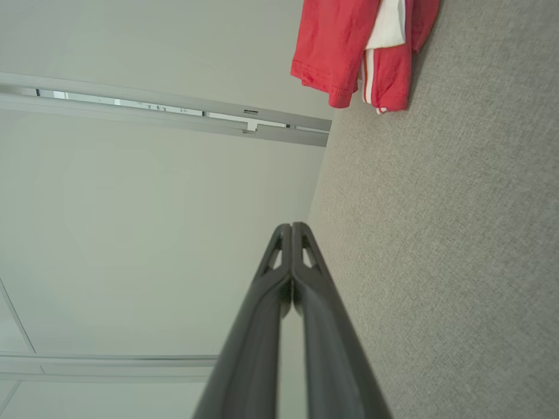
Q: Given the point at [137, 341] and the point at [318, 161], return the one farther from the camera.
A: The point at [137, 341]
Q: the depth at the point at [188, 249]?
A: 0.906 m
Q: From the camera, how far is the point at [134, 56]?
A: 0.642 m
Q: the camera and the point at [371, 132] more than 0.1 m apart?
A: Yes
Q: Find the depth of the point at [482, 363].
A: 0.161 m
Q: In this picture, how far from the camera is the point at [347, 52]?
A: 0.243 m
Q: how far is the point at [137, 341] from the point at [188, 249] in real life
A: 0.482 m
